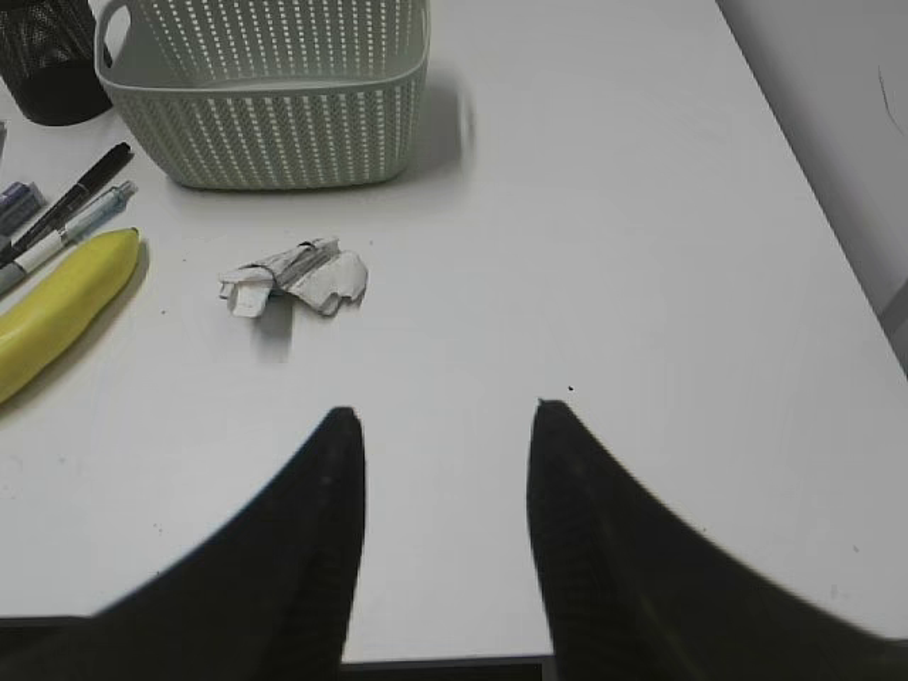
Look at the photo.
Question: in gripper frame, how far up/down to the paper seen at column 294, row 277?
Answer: 7.9 centimetres down

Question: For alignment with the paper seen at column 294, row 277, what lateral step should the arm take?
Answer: 8.8 centimetres left

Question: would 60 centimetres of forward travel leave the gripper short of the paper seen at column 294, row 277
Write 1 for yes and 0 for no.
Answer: 0

